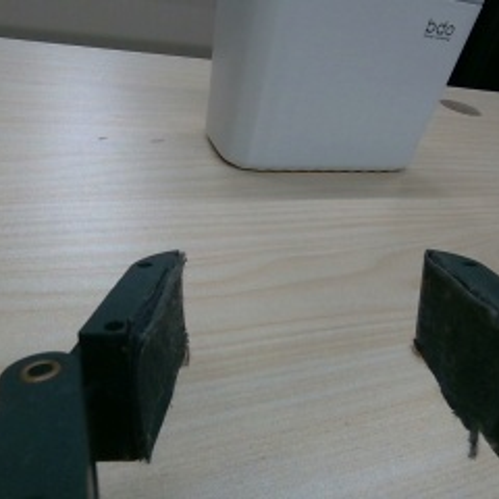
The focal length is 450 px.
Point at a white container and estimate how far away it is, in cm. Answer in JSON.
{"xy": [331, 69], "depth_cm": 24.8}
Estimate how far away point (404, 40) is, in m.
0.250
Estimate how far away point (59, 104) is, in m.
0.305
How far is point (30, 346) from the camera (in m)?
0.147
